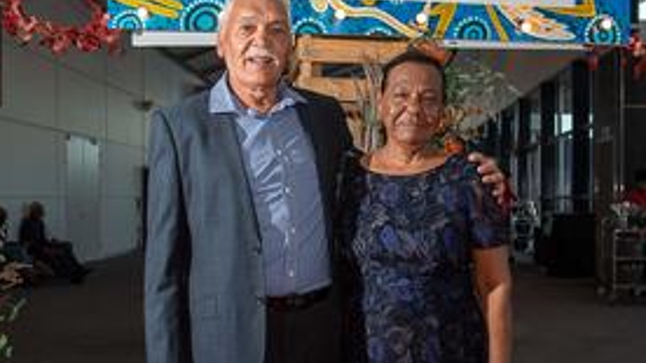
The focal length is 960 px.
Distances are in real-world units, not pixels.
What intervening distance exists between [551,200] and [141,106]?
842cm

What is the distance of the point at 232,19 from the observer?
204cm

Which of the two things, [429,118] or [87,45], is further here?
[87,45]

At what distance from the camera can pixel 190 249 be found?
2062 millimetres

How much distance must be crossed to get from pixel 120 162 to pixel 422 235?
16586 millimetres

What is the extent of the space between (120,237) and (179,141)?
1643 cm

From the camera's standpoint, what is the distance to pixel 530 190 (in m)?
19.8

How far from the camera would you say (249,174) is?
205 cm

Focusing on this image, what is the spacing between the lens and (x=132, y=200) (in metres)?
19.3

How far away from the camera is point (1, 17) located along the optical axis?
365 cm

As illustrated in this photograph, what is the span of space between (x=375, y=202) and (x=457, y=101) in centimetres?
194

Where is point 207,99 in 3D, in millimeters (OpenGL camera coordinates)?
(-250, 178, -2087)

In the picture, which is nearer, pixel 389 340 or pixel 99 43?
pixel 389 340

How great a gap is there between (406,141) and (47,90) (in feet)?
40.9

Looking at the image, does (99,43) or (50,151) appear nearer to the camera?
(99,43)

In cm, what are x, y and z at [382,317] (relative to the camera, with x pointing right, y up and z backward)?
(13, -29, -208)

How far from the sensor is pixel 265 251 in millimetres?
2019

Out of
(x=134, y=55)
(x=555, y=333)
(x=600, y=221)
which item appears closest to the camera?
(x=555, y=333)

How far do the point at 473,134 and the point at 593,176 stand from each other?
9.79 m

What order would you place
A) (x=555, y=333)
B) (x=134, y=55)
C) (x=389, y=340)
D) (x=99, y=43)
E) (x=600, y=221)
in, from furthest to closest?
1. (x=134, y=55)
2. (x=600, y=221)
3. (x=555, y=333)
4. (x=99, y=43)
5. (x=389, y=340)

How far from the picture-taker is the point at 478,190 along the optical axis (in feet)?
6.84

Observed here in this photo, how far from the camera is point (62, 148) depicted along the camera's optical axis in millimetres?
14303

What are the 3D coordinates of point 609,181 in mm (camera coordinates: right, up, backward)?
(3677, 5, -12303)
